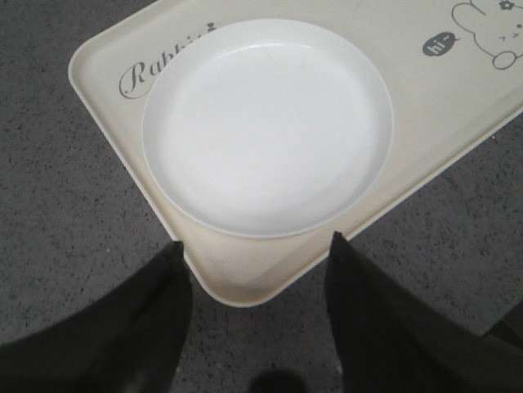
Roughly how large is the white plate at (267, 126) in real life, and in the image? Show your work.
Physical size: about 18.4 cm
Edge pixels: (142, 128), (392, 128)
Apparent size = 392 - 142 = 250 px
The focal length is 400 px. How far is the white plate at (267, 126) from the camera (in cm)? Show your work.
Distance from the camera = focal length * physical size / apparent size = 400 * 18.4 / 250 = 29.4 cm
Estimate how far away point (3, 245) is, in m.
0.294
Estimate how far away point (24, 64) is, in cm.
36.0
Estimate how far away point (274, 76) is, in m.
0.329
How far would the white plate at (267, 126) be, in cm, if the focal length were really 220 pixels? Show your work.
Distance from the camera = focal length * physical size / apparent size = 220 * 18.4 / 250 = 16.2 cm
